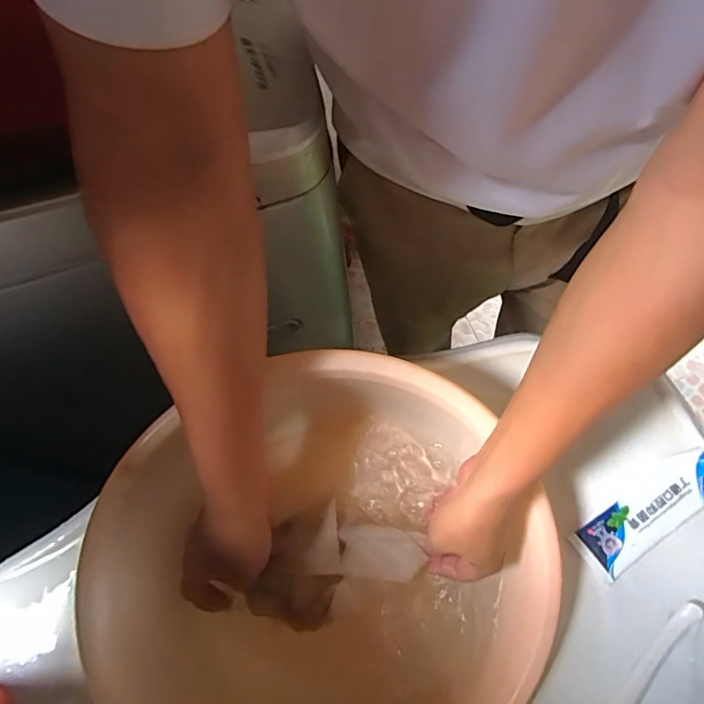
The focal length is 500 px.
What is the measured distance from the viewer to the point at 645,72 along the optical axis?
0.780 feet

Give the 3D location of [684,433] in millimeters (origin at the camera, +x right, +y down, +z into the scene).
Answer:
(328, 80, 459)

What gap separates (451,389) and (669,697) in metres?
0.326

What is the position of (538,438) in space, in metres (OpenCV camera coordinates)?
(0.127, 0.059, 0.324)

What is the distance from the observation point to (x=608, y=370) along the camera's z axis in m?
0.281

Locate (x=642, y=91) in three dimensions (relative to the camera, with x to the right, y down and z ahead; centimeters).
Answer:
(15.0, -13.4, 25.1)

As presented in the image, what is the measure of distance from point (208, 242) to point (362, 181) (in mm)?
261

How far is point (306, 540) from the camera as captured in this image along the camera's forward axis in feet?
1.507

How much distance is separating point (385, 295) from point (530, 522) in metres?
0.378

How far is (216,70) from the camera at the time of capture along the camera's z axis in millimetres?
270

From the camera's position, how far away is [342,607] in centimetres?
44.5

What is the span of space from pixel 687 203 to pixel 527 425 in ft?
0.534

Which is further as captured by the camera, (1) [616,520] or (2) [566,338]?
(1) [616,520]

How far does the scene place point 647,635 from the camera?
0.408 m

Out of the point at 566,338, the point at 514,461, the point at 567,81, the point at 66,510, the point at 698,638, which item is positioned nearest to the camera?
the point at 567,81

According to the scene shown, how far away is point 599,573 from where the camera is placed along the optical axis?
432 millimetres

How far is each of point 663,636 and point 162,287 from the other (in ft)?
1.612

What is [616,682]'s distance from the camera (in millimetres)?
395

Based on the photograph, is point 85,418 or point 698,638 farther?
point 85,418

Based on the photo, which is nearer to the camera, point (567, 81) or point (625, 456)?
point (567, 81)

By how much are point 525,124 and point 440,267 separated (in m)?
0.323

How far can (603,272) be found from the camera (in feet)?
0.909

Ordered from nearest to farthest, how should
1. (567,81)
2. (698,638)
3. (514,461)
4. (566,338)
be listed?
(567,81)
(566,338)
(514,461)
(698,638)
